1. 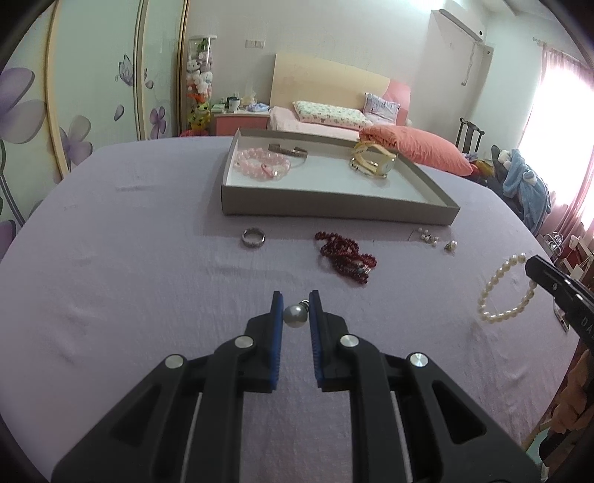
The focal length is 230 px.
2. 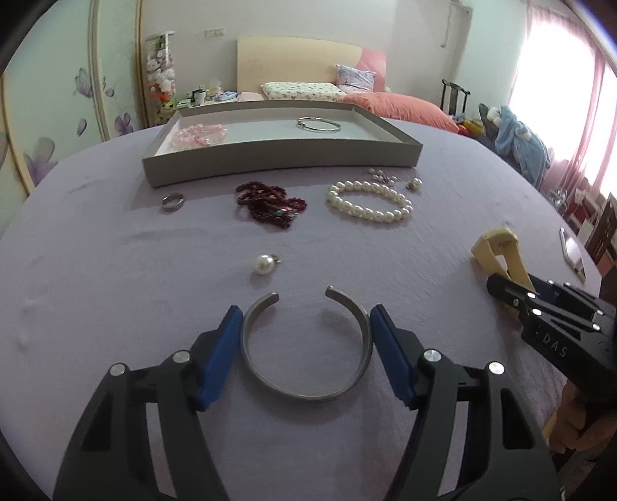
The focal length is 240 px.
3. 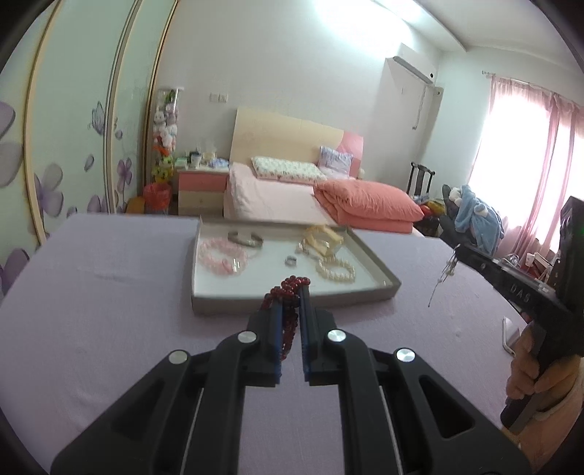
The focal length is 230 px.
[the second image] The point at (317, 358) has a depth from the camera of 0.11m.
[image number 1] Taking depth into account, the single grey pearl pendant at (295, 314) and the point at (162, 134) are 1.94m apart.
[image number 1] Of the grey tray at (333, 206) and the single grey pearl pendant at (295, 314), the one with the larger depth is the grey tray.
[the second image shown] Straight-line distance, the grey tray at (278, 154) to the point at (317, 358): 0.19m.
